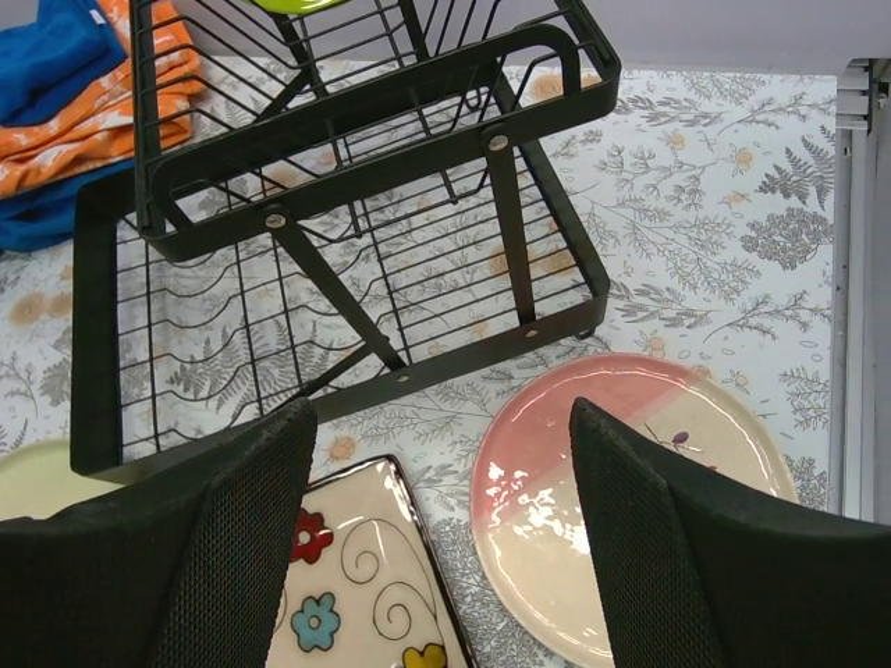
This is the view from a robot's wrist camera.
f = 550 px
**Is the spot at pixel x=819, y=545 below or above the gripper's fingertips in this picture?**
below

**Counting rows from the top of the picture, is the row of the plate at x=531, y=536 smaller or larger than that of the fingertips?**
larger

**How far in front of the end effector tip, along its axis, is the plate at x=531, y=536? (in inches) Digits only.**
2.2

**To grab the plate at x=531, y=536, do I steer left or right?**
right

